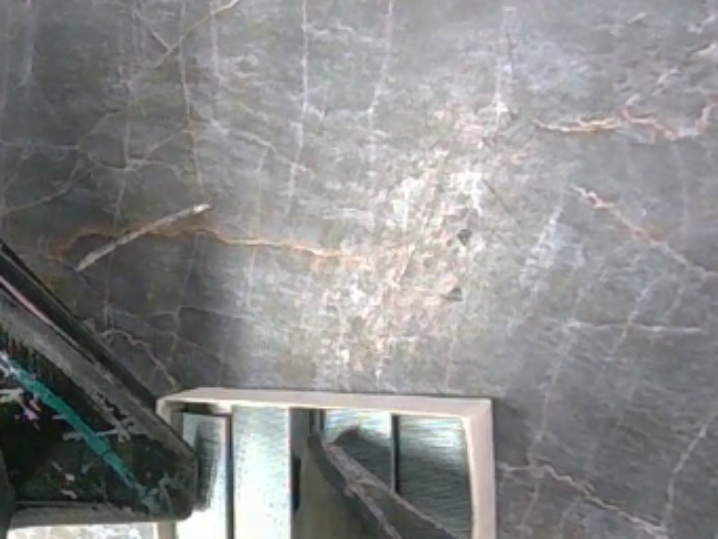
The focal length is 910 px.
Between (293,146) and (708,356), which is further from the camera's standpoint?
(293,146)

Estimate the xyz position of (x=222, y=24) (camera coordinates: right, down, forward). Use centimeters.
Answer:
(-2.5, -4.4, 16.6)

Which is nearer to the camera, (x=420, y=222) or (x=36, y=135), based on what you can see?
(x=420, y=222)

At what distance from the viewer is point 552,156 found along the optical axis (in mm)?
146

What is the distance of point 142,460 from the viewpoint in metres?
0.148

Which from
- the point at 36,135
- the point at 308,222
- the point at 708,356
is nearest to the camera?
the point at 708,356

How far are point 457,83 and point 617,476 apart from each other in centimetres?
6.4

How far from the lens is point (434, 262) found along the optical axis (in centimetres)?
15.3

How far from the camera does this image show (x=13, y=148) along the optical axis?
186 millimetres

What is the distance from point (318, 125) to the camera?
160 millimetres

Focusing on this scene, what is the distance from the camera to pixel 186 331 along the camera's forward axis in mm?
171

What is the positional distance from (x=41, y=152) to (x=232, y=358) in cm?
6.1

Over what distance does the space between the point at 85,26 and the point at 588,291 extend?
0.106 metres

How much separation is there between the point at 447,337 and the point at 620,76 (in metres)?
0.045

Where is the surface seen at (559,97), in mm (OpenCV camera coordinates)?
(28, -25, 145)

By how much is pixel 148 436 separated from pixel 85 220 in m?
0.054

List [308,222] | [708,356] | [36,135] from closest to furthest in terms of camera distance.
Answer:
[708,356], [308,222], [36,135]

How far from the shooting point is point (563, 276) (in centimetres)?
14.6

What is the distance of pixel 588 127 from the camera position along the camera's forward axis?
0.473ft

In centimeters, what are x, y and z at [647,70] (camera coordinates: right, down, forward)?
(3.9, -2.7, 14.1)

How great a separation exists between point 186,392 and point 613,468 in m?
0.073

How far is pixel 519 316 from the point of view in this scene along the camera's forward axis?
0.148 metres

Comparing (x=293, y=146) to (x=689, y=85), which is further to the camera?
(x=293, y=146)
